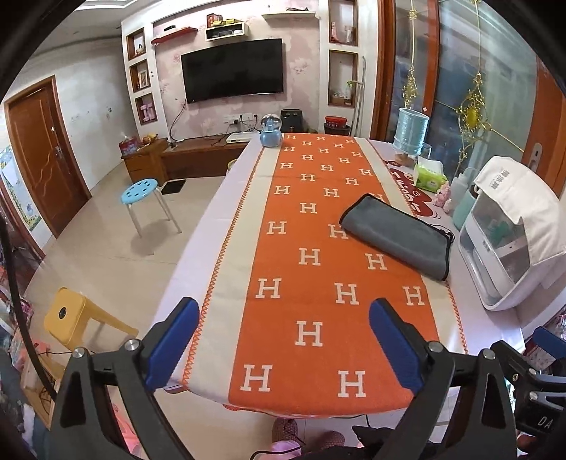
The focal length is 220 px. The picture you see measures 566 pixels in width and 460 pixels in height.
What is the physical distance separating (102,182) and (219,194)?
11.202 ft

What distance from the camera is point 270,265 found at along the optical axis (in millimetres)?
455

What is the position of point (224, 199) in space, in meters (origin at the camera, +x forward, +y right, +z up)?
(0.639, -0.173, 0.123)

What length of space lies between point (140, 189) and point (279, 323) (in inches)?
58.54

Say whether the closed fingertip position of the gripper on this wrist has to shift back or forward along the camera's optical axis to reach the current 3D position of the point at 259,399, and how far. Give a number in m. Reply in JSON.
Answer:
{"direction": "forward", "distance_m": 0.134}

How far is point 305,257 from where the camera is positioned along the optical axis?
46.7 centimetres

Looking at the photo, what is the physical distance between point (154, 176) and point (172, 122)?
28.11 inches

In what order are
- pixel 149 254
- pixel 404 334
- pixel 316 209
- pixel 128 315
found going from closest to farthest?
pixel 404 334
pixel 316 209
pixel 128 315
pixel 149 254

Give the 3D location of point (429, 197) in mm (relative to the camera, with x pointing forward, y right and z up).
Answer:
(644, 533, 152)

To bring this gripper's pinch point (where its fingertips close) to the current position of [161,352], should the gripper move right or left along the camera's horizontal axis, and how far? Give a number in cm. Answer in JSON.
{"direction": "left", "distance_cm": 4.7}

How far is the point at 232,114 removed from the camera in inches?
84.01

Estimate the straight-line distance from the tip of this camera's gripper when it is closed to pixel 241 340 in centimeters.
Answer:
25.7

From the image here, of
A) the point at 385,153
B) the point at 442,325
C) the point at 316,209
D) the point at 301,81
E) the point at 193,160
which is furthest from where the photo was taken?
the point at 193,160

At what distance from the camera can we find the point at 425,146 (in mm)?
758

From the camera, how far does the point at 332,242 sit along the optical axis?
1.635 feet

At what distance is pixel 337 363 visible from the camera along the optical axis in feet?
0.995

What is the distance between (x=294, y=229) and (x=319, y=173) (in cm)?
30.8

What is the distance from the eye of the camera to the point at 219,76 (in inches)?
69.27

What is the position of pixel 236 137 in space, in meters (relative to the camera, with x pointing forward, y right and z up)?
(2.096, -0.480, 1.084)

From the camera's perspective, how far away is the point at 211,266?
45.6 centimetres

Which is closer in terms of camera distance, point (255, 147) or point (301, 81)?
point (255, 147)

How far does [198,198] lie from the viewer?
2.010m

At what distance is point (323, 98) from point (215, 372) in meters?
2.341

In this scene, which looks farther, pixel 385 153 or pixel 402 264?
pixel 385 153

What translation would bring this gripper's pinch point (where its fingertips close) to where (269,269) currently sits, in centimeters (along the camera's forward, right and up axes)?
(31.6, -2.5, -2.6)

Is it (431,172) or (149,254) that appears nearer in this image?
(431,172)

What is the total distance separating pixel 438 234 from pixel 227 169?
213.3 centimetres
